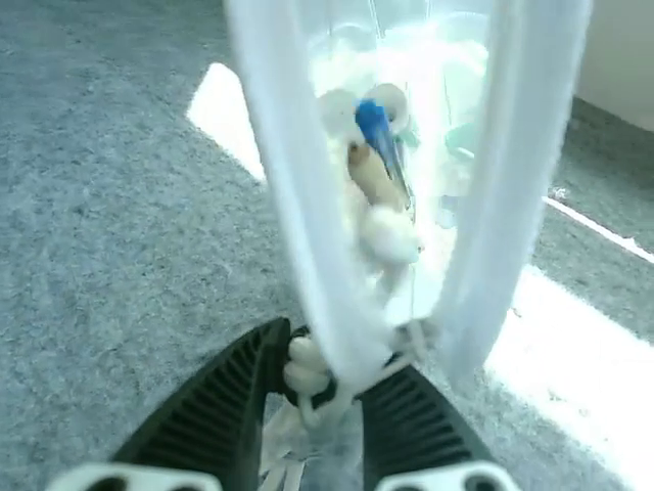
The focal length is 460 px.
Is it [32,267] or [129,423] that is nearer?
[129,423]

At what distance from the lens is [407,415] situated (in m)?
0.092

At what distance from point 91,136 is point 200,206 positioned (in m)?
0.101

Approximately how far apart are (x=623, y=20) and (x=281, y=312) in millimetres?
370

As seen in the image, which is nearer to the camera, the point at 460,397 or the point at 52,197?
the point at 460,397

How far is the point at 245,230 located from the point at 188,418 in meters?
0.192

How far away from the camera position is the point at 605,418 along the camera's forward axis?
22.0 cm

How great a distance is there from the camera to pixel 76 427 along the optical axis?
0.625 ft

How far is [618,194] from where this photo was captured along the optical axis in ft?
1.113

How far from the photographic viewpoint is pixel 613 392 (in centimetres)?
23.0

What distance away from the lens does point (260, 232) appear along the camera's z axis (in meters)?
0.273

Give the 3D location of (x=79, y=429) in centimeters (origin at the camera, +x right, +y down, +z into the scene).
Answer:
(-10.7, 7.5, 19.0)

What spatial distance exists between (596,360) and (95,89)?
37.9 cm

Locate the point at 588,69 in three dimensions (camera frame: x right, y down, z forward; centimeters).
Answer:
(22.3, -15.9, 41.4)

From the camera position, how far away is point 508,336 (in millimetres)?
245

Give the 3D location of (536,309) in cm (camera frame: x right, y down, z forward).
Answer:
(11.1, 3.5, 25.9)

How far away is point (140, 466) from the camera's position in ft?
0.242

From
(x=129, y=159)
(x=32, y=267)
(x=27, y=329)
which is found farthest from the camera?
(x=129, y=159)

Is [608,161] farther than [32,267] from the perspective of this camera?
Yes

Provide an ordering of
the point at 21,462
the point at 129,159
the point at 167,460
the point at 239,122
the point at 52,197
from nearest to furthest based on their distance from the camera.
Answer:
1. the point at 167,460
2. the point at 21,462
3. the point at 52,197
4. the point at 129,159
5. the point at 239,122

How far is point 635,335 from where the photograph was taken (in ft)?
0.837

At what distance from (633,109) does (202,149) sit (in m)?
0.368

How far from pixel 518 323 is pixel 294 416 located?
0.159 meters
